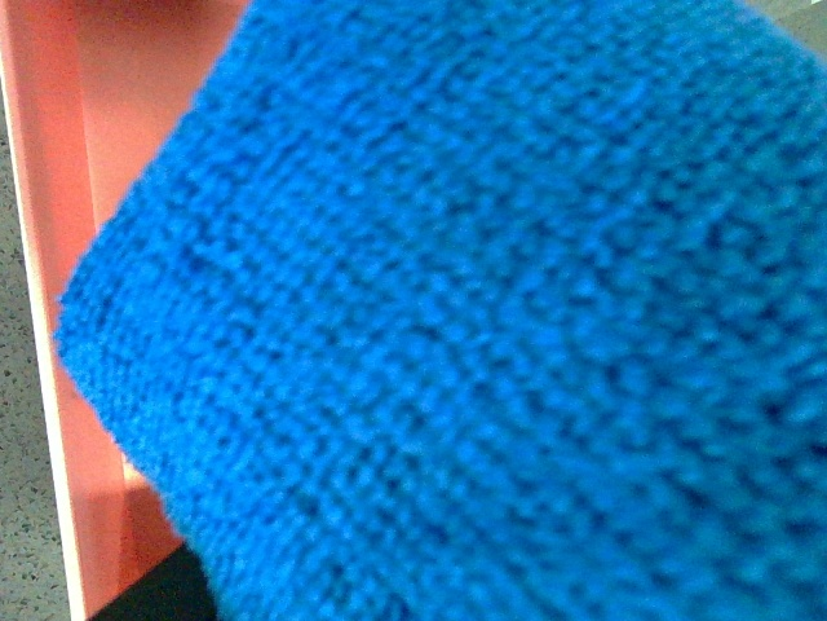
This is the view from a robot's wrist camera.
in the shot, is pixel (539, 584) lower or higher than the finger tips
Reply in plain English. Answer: In the shot, pixel (539, 584) appears lower than the finger tips.
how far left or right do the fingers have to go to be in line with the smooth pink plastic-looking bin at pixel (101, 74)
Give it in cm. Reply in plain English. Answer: Roughly 15.3 centimeters to the left.
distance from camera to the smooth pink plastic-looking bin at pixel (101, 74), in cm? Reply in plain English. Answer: Looks like 23.6 centimeters.
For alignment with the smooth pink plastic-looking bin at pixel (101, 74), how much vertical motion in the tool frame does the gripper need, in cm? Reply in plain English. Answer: About 4.9 centimeters up.
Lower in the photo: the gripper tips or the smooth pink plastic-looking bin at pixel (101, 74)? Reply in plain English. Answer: The gripper tips are lower in the photo.
